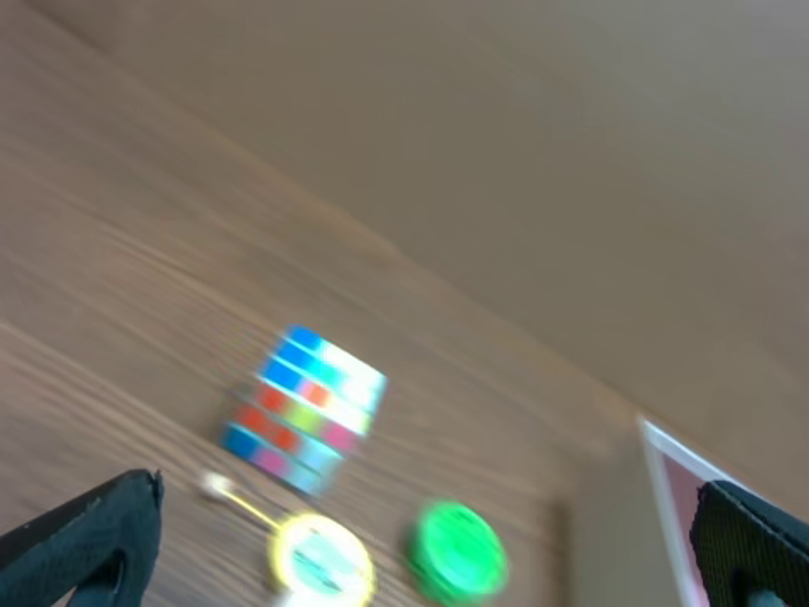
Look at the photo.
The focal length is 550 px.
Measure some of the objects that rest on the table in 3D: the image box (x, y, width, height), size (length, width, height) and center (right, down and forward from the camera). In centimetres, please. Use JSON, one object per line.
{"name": "colorful puzzle cube", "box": [224, 327, 162, 167], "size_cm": [6.1, 5.0, 5.8], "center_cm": [-5.6, 6.3, 30.7]}

